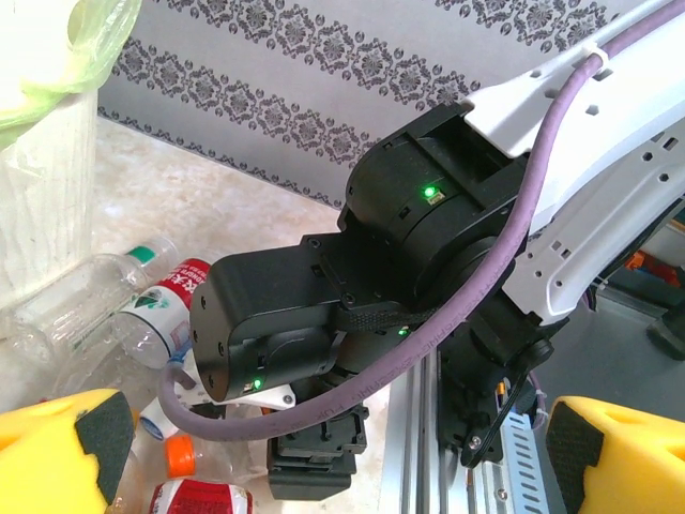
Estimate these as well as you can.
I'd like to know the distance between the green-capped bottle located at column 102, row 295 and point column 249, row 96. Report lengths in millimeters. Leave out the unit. 413
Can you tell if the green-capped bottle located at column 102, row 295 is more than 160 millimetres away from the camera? yes
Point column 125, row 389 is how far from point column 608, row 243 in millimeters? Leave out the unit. 415
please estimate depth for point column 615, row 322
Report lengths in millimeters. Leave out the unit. 689
